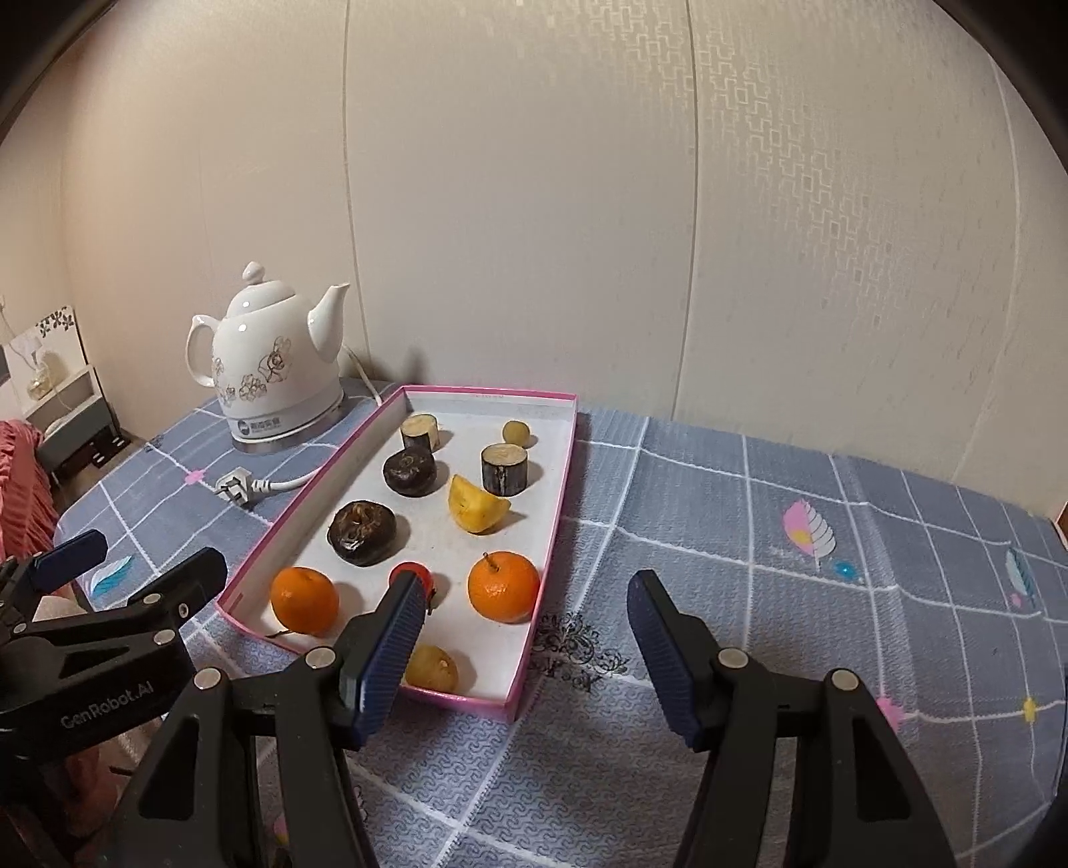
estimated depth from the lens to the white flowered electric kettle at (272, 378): 34.9 cm
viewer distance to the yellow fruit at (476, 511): 26.5 cm
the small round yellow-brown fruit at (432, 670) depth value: 17.9 cm
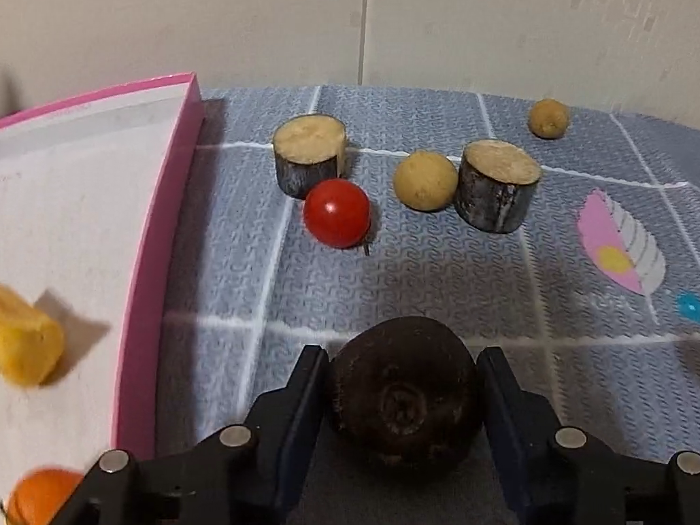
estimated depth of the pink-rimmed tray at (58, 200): 16.8 cm
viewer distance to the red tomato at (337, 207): 15.3 cm
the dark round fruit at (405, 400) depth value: 10.1 cm
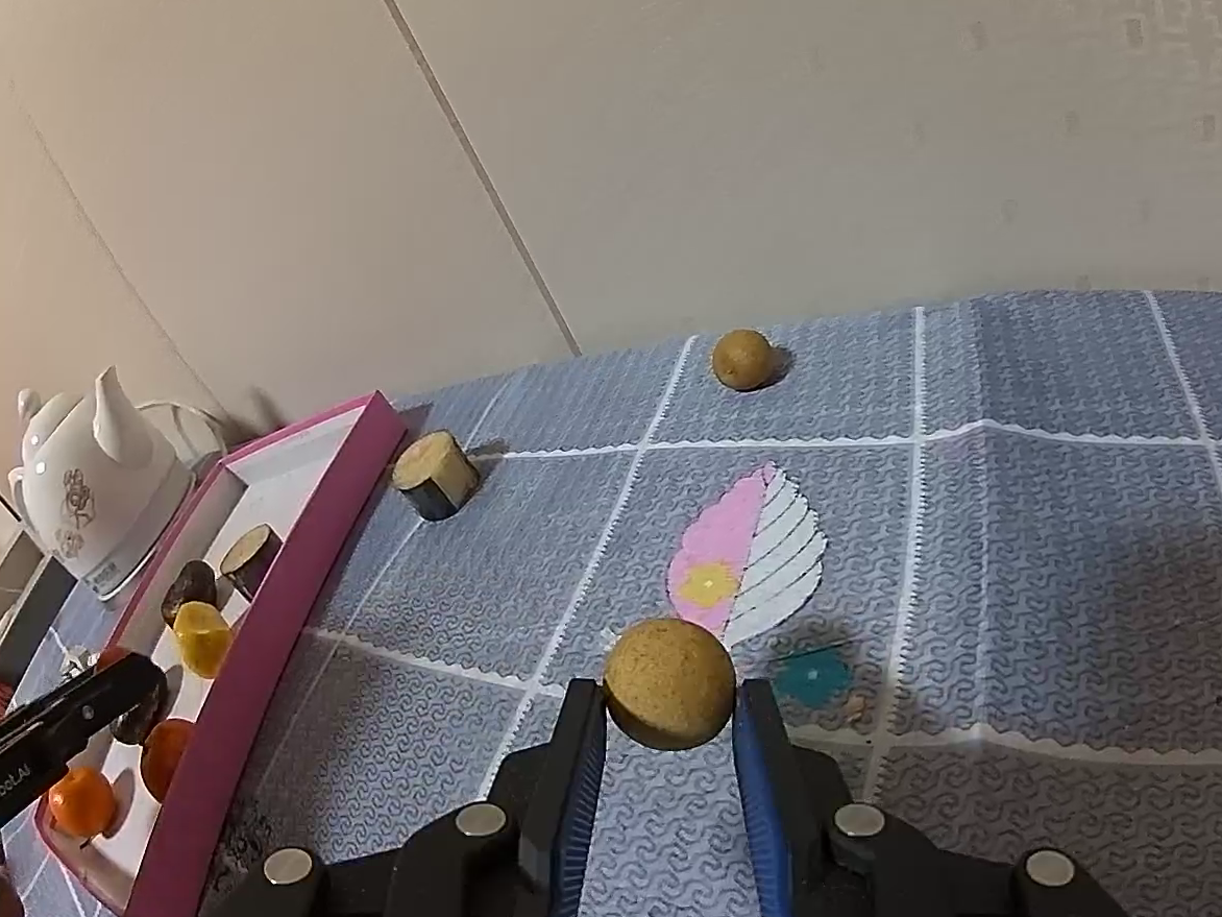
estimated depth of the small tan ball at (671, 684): 11.4 cm
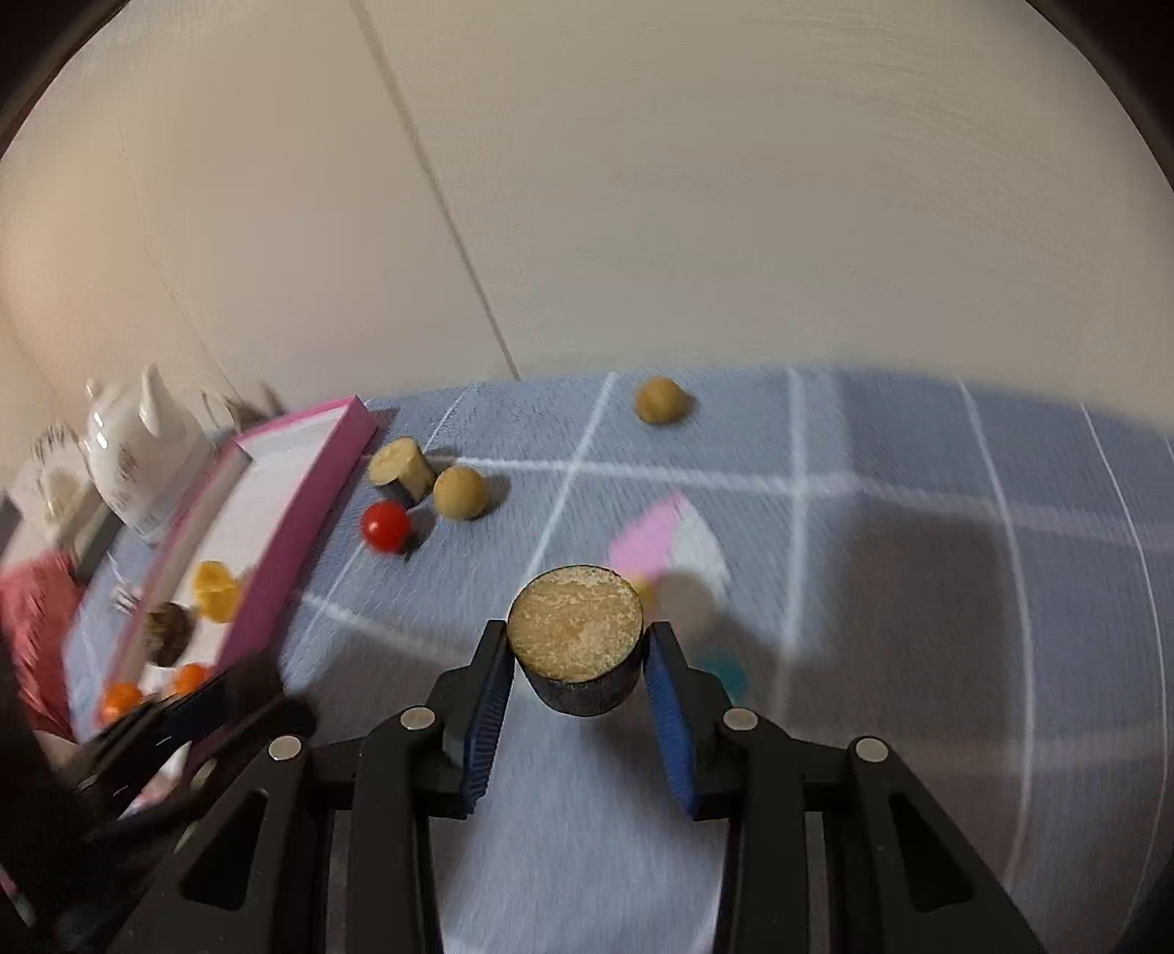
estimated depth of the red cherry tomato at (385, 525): 20.2 cm
